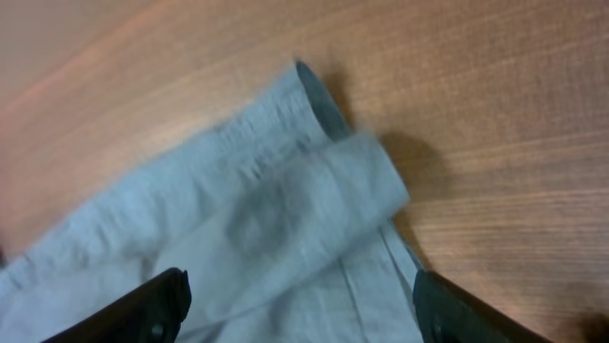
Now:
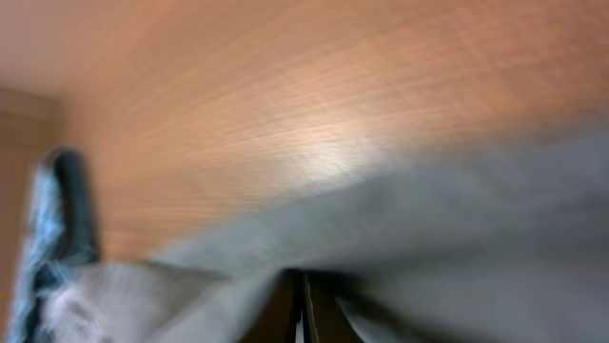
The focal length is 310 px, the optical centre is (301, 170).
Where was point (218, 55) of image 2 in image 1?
[99, 108]
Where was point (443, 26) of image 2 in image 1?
[208, 99]
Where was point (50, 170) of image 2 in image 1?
out of view
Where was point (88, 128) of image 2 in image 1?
out of view
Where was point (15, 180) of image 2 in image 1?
out of view
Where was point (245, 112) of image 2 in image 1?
[121, 144]
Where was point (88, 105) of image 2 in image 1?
out of view
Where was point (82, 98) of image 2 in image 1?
out of view
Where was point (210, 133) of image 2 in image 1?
[99, 160]
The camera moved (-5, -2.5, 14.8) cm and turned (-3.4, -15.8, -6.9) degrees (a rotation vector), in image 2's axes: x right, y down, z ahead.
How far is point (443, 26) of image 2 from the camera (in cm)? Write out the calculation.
Match in image 1: (208, 99)
Lens distortion: small
With the camera's turn undone = (208, 99) rotated by (3.4, 15.8, 6.9) degrees = (305, 77)
Parallax in x = 305 - 443 = -138 px
Pixels from centre = 305 - 301 = 4 px
Depth = (focal length * move right - pixels from centre * move ahead) / parallax = (310 * (-5) - 4 * 14.8) / (-138) = (-1550 - 59.2) / (-138) = -1609.2 / (-138) = 11.7 cm
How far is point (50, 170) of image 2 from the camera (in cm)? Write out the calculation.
Match in image 1: out of view, so can't triangulate
Estimated depth: about 40.3 cm
